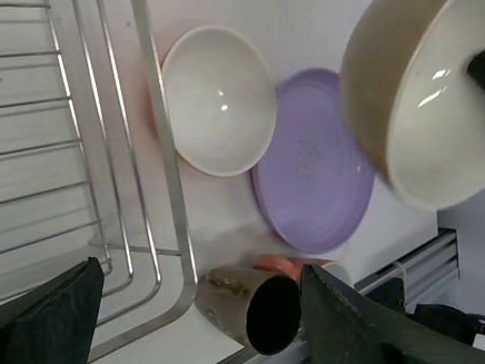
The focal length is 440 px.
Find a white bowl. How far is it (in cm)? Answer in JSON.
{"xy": [219, 87], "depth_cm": 39.1}
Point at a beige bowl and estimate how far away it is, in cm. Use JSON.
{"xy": [436, 138], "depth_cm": 22.8}
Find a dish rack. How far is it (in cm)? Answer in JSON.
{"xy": [9, 171], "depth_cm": 30.2}
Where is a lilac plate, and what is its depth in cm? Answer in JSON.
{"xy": [313, 177], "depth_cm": 49.8}
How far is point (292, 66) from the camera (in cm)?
46.8
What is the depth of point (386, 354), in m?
0.08
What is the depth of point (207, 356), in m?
0.42
